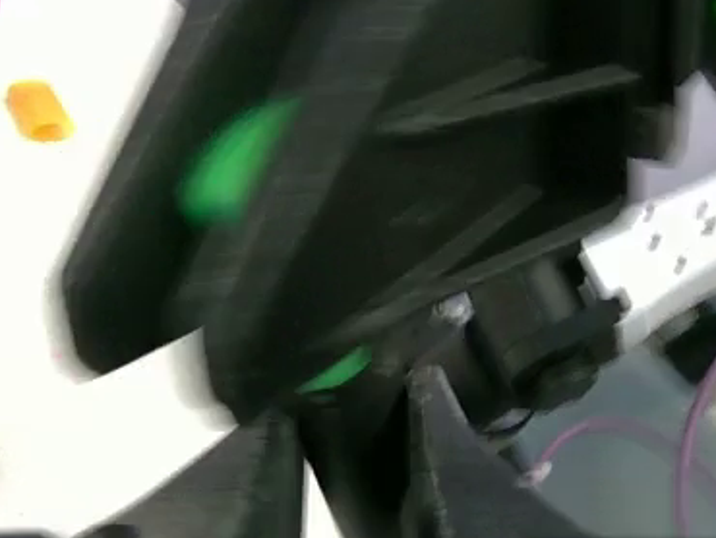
For this image, determine the depth of pixel (105, 366). Measure in m.
Answer: Looks like 0.092m.
Of pixel (248, 186) and pixel (266, 66), which one is farther from the camera?
Answer: Pixel (266, 66) is the more distant one.
Give me the range from the camera to pixel (546, 492). Measure in m.
Answer: Estimated at 0.549m.
Is pixel (140, 275) nearer to the point the photo was taken from than pixel (656, 273)? (Y/N)
Answer: Y
the depth at pixel (513, 14) (m)?
Answer: That's 0.105m.
Estimate, in the real 3D scene, the distance from pixel (513, 14) to pixel (248, 186). Measure in m.
Answer: That's roughly 0.050m.
